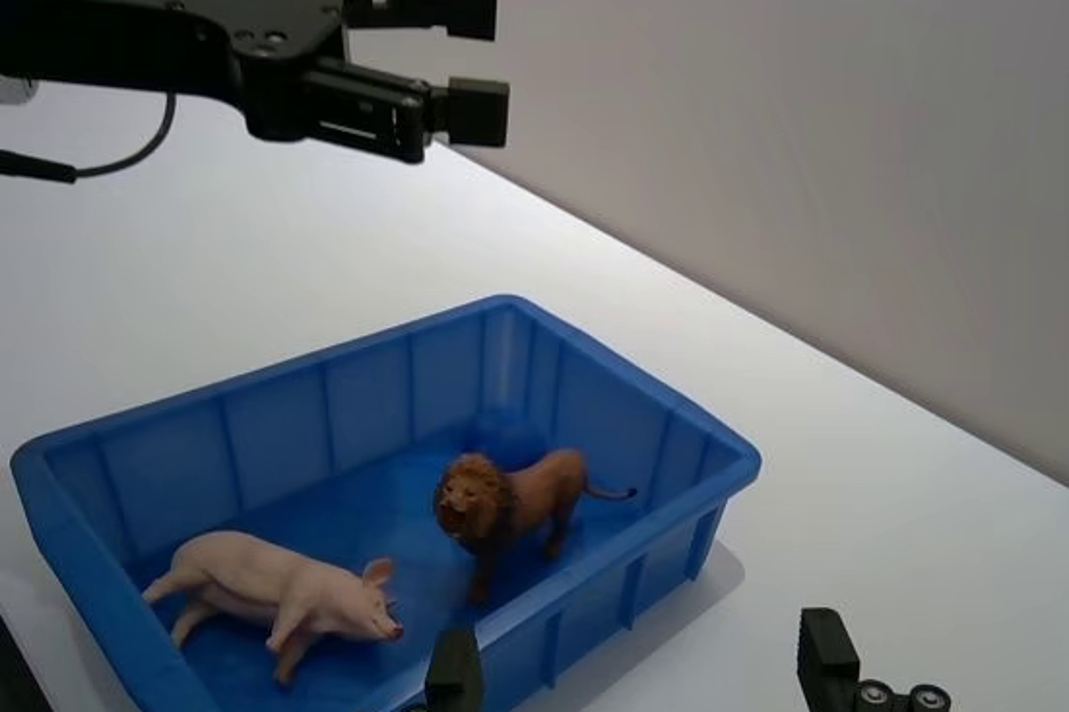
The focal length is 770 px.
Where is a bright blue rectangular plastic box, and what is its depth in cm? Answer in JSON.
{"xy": [641, 408], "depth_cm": 37.7}
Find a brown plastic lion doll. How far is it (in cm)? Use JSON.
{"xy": [507, 509], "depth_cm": 31.8}
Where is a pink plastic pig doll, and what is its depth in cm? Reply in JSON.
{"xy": [282, 594], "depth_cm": 29.0}
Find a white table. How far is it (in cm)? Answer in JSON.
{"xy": [932, 505], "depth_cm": 45.2}
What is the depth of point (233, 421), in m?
0.33
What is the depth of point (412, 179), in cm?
70.0
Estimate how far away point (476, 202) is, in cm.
68.7
